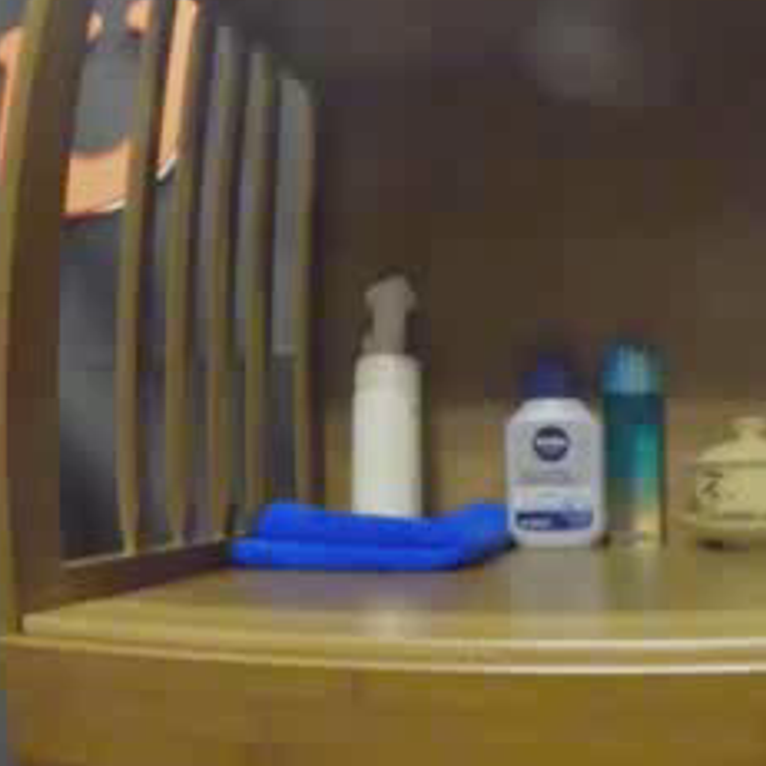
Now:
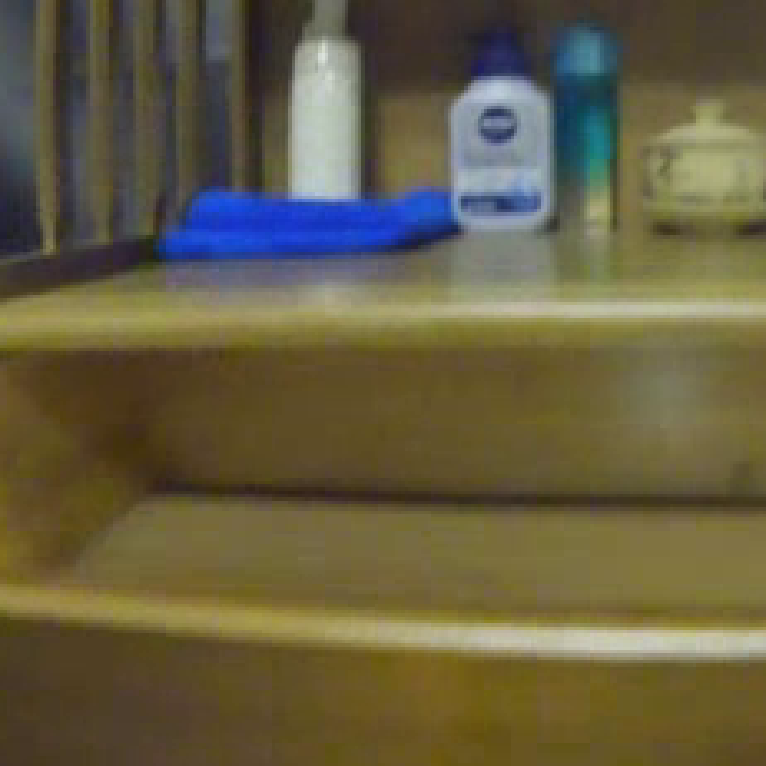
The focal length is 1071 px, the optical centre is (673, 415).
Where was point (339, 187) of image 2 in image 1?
[401, 504]
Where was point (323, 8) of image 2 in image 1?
[382, 321]
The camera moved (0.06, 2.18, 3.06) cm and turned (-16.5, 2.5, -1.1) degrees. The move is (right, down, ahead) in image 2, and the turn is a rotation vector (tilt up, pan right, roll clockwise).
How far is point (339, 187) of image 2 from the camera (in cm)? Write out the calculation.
In image 1: (401, 504)
Lens distortion: too large to triangulate
Depth ≈ 61.2 cm
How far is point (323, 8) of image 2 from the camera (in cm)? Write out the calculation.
In image 1: (382, 321)
Lens distortion: too large to triangulate
Depth ≈ 60.1 cm
